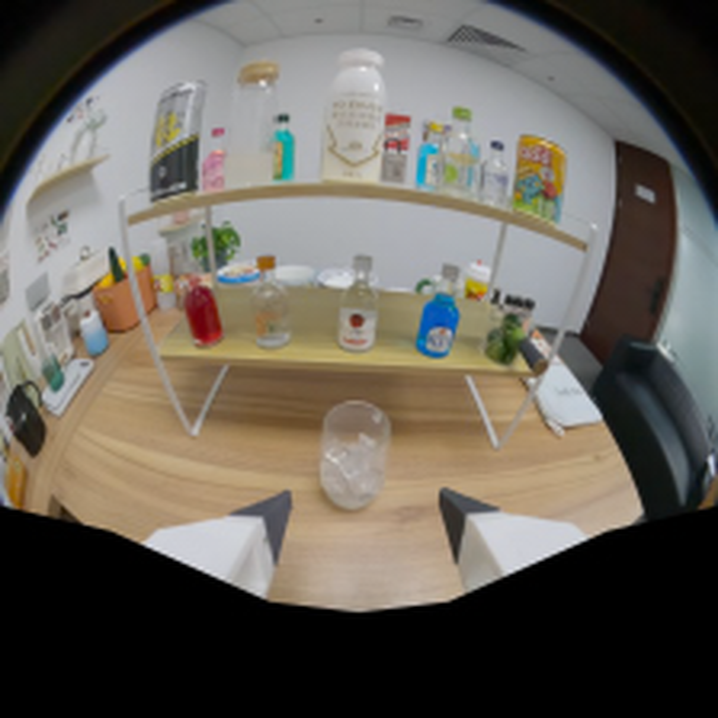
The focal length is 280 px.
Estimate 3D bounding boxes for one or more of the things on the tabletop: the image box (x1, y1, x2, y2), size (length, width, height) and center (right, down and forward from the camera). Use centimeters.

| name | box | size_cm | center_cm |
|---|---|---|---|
| clear glass with ice | [321, 401, 391, 510] | [7.1, 6.3, 13.4] | [-0.7, 11.7, 28.5] |

